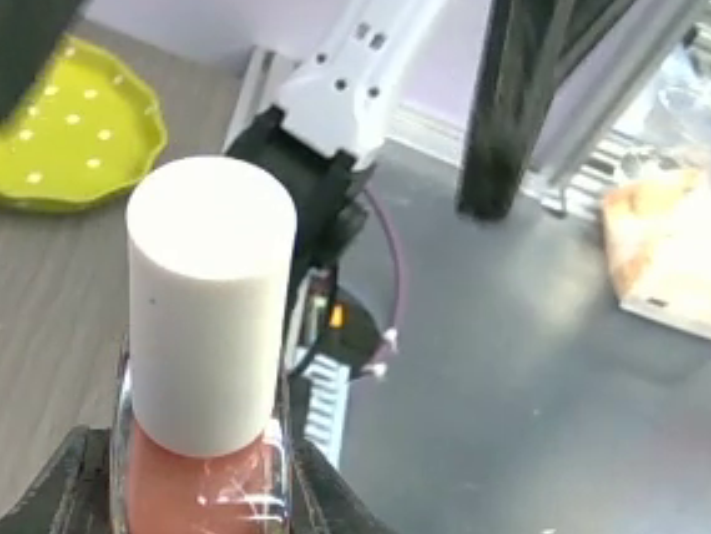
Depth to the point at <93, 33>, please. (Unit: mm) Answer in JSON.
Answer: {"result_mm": 816}
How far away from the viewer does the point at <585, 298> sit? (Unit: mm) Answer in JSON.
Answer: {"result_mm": 833}
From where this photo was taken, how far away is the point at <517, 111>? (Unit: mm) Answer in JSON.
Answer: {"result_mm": 105}
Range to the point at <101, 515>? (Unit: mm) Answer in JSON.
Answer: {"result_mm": 107}
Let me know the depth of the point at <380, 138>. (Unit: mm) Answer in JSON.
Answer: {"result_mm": 555}
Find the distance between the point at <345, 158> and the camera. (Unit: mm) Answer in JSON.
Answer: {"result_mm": 545}
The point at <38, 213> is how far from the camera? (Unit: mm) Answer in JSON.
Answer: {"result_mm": 636}
